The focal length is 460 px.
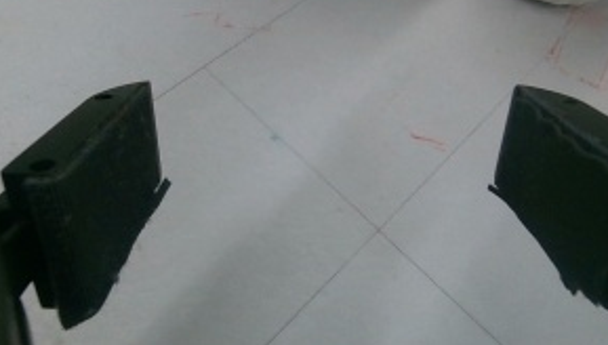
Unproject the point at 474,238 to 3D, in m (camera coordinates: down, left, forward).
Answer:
(0.022, -0.058, 0.156)

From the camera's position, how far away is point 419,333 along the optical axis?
14.1 centimetres

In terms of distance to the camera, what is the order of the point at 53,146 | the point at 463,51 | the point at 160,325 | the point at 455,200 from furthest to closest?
the point at 463,51 > the point at 455,200 > the point at 160,325 > the point at 53,146

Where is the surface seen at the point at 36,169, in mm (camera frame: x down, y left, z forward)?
(-1, 44, 74)

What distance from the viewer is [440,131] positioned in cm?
17.5

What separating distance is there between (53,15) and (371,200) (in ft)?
0.489

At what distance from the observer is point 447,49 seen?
0.637 ft

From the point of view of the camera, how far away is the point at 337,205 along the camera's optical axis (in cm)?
15.8

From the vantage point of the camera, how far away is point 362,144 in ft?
0.557

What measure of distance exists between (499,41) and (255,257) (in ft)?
0.465

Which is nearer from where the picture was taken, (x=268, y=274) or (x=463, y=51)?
(x=268, y=274)

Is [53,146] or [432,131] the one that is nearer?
[53,146]

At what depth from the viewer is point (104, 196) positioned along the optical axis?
8.3cm

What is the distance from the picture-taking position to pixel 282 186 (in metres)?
0.159

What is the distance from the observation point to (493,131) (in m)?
0.177

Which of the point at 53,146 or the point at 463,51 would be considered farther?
the point at 463,51

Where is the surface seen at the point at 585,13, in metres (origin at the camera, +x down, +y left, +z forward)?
(-0.074, -0.131, 0.210)

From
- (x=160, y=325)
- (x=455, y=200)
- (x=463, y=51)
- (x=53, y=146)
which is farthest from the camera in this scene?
(x=463, y=51)

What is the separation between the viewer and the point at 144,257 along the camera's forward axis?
0.144 meters

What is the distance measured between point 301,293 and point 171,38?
0.374ft

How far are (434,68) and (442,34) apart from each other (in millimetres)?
20

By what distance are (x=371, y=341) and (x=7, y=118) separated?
146 millimetres

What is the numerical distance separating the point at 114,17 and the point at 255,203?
0.335 ft
